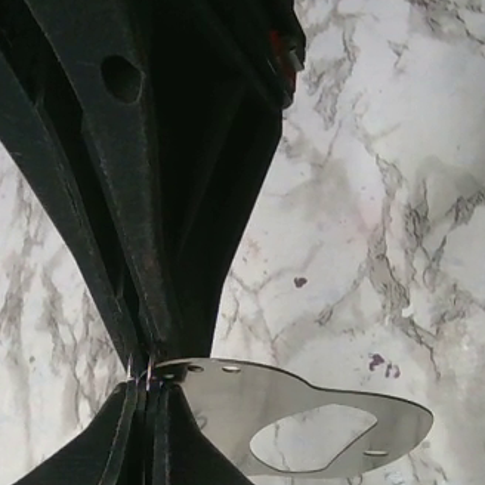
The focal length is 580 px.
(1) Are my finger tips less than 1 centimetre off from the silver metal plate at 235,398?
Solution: No
